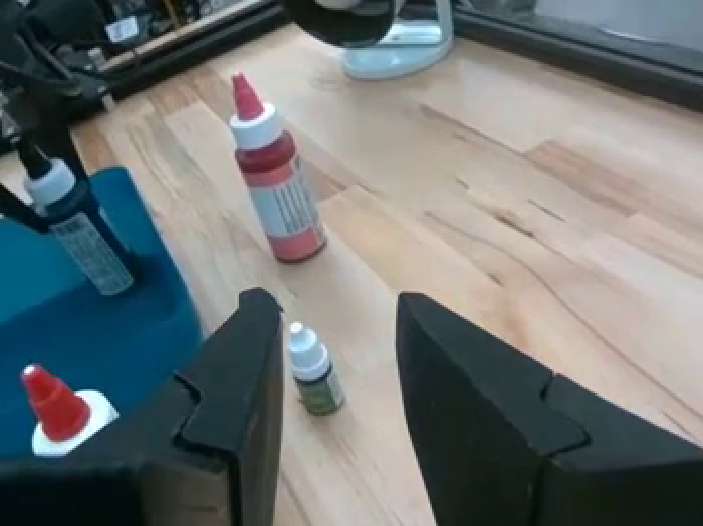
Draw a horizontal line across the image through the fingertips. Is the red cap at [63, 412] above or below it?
below
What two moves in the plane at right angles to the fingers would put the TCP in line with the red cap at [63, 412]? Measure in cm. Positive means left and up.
(8, -8)
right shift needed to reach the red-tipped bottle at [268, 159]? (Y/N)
N
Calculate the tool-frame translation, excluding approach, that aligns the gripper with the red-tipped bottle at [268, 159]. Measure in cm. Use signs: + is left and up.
(2, -5)
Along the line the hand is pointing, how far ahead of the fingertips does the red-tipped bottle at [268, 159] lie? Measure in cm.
25
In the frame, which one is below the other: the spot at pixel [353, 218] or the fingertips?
the fingertips
